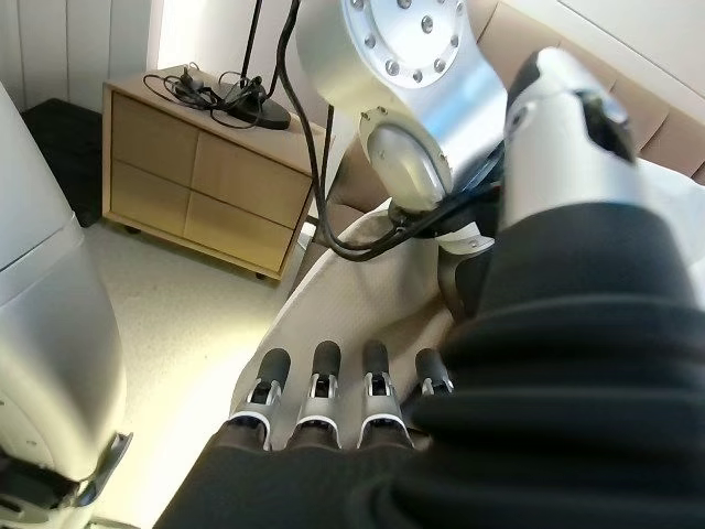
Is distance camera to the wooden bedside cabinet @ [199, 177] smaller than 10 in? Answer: No
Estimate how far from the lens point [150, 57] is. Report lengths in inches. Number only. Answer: 34.6
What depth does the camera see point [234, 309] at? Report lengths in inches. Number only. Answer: 29.8
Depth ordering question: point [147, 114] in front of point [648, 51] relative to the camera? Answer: Yes
